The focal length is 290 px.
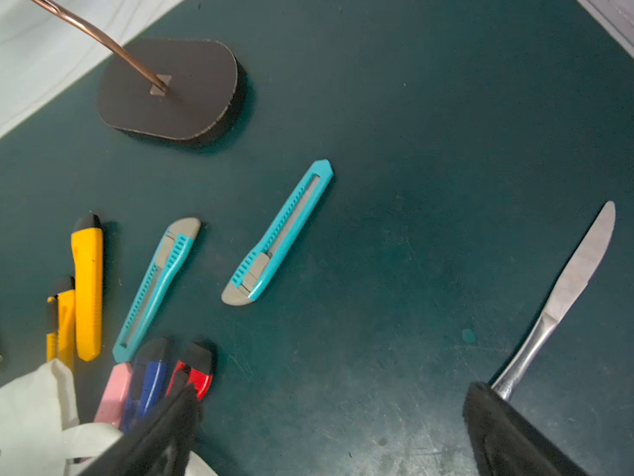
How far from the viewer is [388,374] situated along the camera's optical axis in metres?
0.239

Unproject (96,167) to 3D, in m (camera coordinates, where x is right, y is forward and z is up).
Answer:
(-0.297, 0.397, 0.088)

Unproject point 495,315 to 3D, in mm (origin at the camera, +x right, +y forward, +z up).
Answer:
(140, 226, -56)

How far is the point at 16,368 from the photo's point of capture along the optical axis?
363 mm

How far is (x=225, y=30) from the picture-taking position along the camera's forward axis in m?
0.379

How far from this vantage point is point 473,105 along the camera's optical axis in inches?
10.47

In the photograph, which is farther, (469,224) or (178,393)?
(469,224)

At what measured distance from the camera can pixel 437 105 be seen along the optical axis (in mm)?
276

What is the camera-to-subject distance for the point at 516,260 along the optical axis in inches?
9.03

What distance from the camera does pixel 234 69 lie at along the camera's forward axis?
0.338 meters

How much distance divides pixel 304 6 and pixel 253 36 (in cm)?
6.9

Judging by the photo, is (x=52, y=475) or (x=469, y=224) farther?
(x=52, y=475)

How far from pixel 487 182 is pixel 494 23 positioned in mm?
152

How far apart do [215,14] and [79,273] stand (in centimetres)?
35.0

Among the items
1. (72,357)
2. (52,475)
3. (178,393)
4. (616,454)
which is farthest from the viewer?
(72,357)

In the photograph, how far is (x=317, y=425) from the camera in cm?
24.7

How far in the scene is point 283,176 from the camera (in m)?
0.309

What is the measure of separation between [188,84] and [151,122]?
0.064 metres

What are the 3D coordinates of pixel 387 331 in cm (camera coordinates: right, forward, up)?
(6.0, 24.6, -7.4)

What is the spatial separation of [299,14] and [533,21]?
24.4cm

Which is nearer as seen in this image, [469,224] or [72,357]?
[469,224]

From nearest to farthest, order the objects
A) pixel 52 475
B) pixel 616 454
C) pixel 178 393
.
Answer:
pixel 178 393 < pixel 616 454 < pixel 52 475

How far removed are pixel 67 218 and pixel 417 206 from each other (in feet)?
1.455
